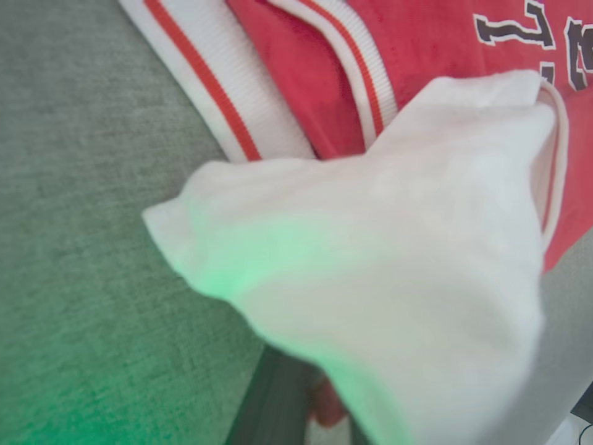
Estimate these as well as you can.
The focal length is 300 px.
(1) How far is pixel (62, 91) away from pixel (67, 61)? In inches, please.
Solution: 0.3 inches
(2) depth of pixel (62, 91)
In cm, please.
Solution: 7.1 centimetres
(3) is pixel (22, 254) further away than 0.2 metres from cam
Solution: nope
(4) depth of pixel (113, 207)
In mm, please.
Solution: 76 millimetres
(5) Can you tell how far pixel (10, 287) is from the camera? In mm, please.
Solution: 70 millimetres
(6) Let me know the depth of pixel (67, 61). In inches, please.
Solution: 2.8 inches
